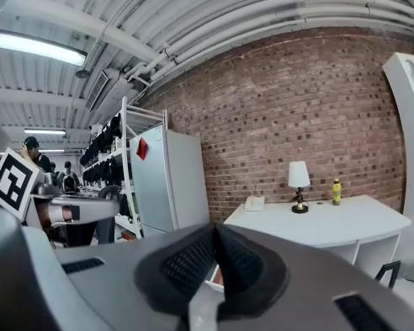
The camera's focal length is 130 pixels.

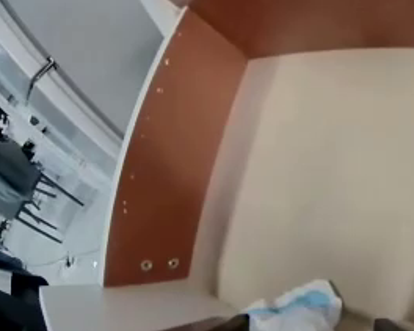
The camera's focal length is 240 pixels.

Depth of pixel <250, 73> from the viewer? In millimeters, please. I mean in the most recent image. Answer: 275 millimetres.
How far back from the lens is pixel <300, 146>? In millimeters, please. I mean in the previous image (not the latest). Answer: 953 millimetres.
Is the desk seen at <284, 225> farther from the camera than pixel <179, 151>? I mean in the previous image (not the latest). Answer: No.
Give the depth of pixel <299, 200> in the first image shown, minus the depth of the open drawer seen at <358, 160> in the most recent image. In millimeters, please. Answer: 661 millimetres.
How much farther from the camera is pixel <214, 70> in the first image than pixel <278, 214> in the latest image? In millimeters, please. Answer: 1150 millimetres.
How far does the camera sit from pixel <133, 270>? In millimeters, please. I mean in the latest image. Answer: 236 millimetres.
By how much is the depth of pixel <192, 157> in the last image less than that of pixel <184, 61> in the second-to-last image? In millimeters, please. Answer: 1070 millimetres.
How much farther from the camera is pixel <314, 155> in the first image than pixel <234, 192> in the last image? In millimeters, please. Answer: 649 millimetres.
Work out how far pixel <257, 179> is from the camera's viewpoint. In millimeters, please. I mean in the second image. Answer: 223 millimetres.
